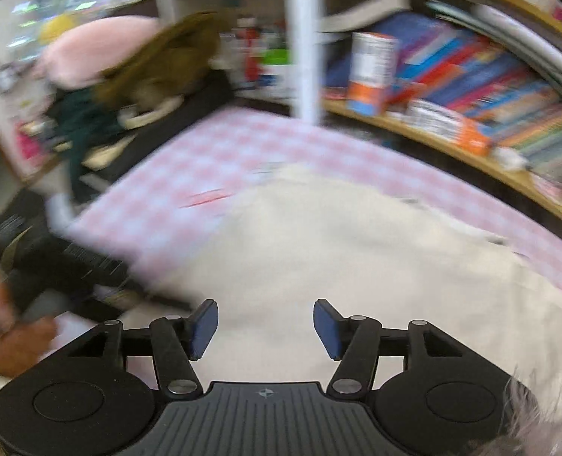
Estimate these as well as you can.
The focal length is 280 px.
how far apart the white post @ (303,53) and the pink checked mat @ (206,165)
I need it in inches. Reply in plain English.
The distance is about 9.8 in.
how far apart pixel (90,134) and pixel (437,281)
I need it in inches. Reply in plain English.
The distance is about 24.4 in.
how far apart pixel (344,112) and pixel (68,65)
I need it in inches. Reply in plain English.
The distance is about 22.9 in.
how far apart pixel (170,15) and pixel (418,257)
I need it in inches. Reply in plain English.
The distance is about 29.3 in.
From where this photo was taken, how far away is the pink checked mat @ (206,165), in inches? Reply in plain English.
Close to 16.6 in.
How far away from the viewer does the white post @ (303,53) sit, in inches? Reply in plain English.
Roughly 15.6 in from the viewpoint.
